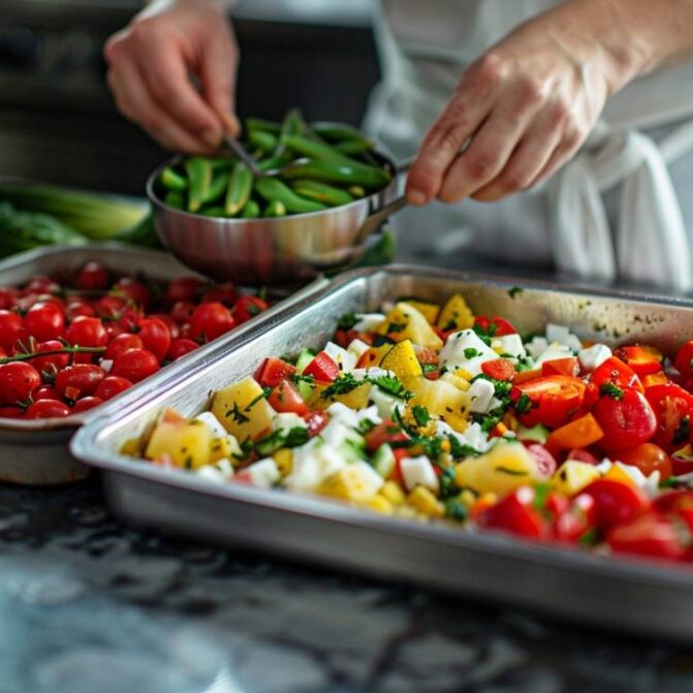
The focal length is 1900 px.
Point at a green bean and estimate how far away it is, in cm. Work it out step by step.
Position in the image: (339, 172)
Endpoints: (283, 170), (388, 178)
Apparent size = √((388 − 283)² + (178 − 170)²) = 105 px
Real size ≈ 6.9 cm
Distance from the camera = focal length × real size / apparent size = 1900 × 6.9 / 105 = 124.9 cm
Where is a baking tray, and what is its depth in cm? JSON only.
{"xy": [504, 557], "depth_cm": 84.2}
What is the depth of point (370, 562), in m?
0.878
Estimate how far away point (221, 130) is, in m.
1.284
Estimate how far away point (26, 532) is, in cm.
93.0
